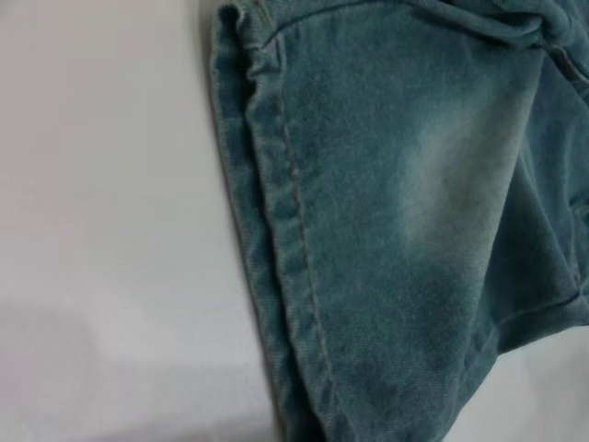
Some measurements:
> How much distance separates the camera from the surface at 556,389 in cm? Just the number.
40.7
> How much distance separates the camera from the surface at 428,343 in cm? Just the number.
23.2
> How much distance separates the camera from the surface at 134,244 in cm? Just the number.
14.3
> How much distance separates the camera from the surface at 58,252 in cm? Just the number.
12.9
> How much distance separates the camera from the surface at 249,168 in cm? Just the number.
16.9
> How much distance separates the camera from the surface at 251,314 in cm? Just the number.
17.4
